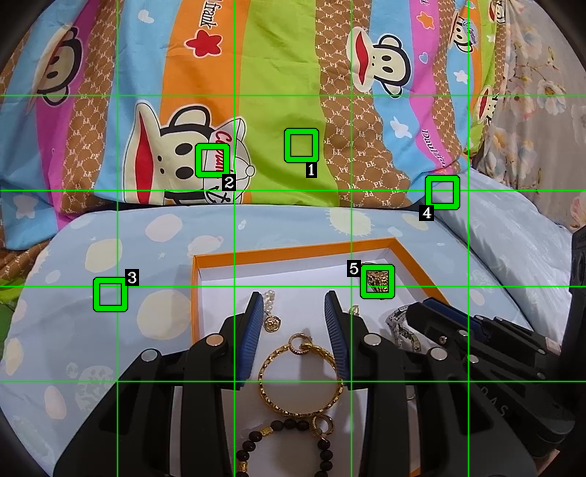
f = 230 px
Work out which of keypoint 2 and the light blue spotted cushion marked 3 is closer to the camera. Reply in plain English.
That would be the light blue spotted cushion marked 3.

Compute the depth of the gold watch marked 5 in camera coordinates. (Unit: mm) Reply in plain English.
Somewhere near 207 mm.

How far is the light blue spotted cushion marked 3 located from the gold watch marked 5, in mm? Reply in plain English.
Estimated: 254 mm.

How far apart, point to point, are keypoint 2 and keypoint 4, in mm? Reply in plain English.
That's roughly 434 mm.

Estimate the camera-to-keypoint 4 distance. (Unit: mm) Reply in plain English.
Its depth is about 383 mm.

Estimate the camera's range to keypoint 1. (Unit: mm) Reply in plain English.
It's roughly 352 mm from the lens.

